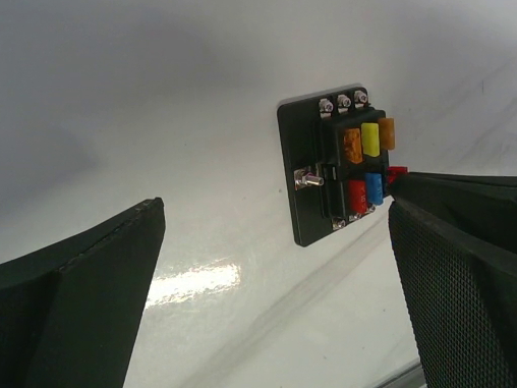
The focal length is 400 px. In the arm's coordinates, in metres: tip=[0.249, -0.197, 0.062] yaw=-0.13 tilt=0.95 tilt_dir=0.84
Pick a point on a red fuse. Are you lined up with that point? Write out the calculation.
Red fuse: pixel (355, 186)
Going straight down, the gripper lands at: (195, 181)
Error right in the picture ≈ 0.084 m
Error up in the picture ≈ -0.010 m
Picture right, in the arm's axes = (cos(yaw), sin(yaw)) = (cos(-0.13), sin(-0.13)) = (0.992, -0.130)
Picture up, in the arm's axes = (-sin(yaw), cos(yaw)) = (0.130, 0.992)
Move = error right × picture right + error up × picture up = 0.084 × (0.992, -0.130) + (-0.010) × (0.130, 0.992) = (0.082, -0.021) m
Target = tip + move = (0.249, -0.197) + (0.082, -0.021) = (0.331, -0.218) m
Length of the move = √(0.082² + (-0.021)²) = 0.085 m
Lined up (within 0.02 m)? 0.085 ≥ 0.02, so no
